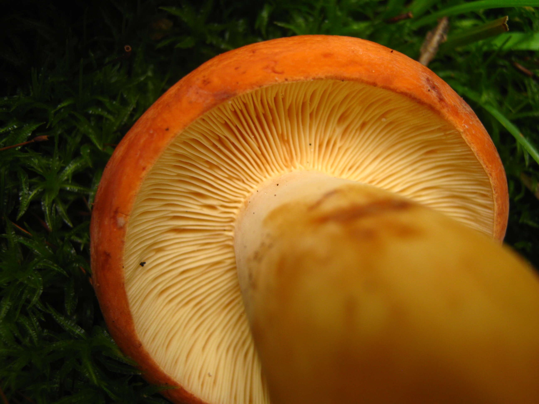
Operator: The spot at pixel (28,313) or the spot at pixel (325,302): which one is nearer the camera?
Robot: Should be the spot at pixel (325,302).
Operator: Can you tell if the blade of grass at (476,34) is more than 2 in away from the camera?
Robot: yes
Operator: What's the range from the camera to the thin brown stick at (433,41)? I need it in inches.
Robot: Maybe 3.7 in.
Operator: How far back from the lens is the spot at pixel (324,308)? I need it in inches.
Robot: It's 2.1 in away.
